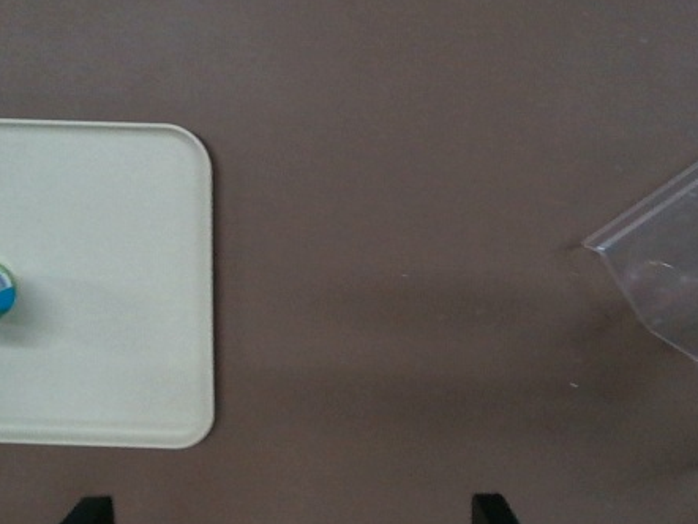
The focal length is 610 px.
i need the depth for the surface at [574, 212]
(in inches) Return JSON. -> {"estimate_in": 19.3}
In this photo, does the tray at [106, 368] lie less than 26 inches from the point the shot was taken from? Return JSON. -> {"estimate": true}
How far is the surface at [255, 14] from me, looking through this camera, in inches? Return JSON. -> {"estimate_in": 18.0}
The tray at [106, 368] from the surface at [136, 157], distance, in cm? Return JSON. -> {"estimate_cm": 17.8}
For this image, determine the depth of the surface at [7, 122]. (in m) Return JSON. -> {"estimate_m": 0.464}
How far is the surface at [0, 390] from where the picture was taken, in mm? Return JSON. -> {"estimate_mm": 503}
